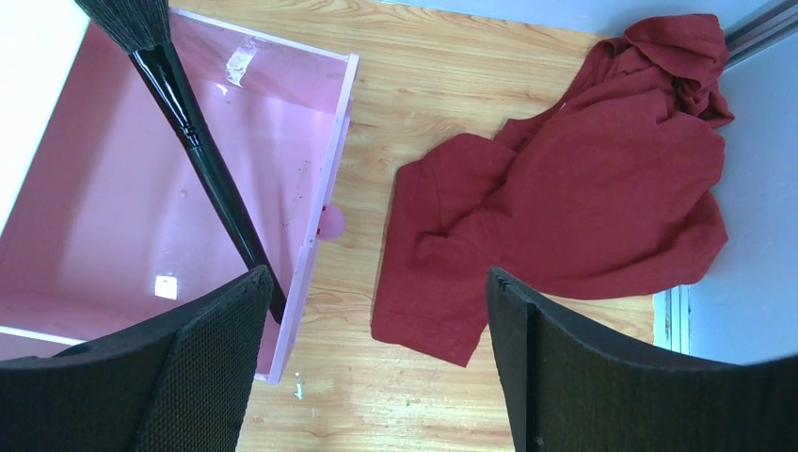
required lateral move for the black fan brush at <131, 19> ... Left.
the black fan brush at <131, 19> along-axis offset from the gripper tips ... 9.0 cm.
